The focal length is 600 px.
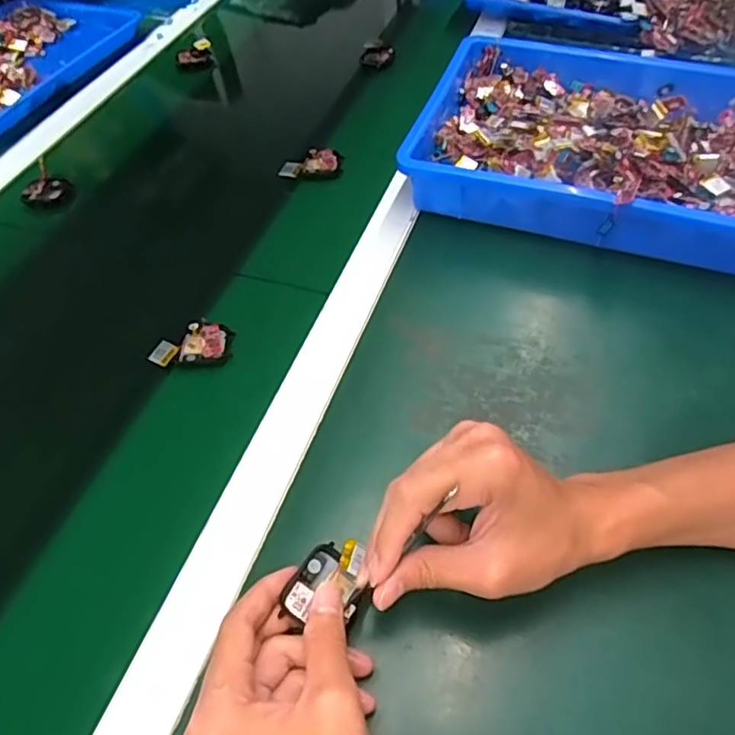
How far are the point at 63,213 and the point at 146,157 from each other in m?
0.71

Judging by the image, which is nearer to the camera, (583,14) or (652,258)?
(652,258)

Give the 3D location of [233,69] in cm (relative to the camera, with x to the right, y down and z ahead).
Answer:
(-54.0, -121.6, 237.9)

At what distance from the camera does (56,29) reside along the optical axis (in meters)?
0.83

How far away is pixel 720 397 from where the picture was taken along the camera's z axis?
43.1 centimetres

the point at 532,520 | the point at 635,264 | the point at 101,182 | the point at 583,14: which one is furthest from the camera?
the point at 101,182

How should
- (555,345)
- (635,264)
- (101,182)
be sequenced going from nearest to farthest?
1. (555,345)
2. (635,264)
3. (101,182)

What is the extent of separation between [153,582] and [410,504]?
271 mm

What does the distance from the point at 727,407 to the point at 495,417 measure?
166 mm

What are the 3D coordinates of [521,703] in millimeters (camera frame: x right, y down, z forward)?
(85, 182, 341)

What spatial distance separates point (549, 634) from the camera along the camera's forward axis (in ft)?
1.17

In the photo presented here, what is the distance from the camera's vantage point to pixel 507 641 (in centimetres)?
35.8

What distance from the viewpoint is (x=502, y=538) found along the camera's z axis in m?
0.31

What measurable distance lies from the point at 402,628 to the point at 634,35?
28.41 inches

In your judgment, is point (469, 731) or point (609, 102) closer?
point (469, 731)

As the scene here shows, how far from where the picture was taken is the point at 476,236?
551 mm

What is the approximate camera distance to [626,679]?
340mm

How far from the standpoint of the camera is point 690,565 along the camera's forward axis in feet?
1.19

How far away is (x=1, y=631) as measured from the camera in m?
0.42

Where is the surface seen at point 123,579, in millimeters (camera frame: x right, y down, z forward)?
(-180, 156, 468)

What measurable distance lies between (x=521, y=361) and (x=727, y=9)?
2.007 ft

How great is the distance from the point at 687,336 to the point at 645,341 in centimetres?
3.3

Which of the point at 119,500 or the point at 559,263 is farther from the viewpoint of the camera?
the point at 559,263
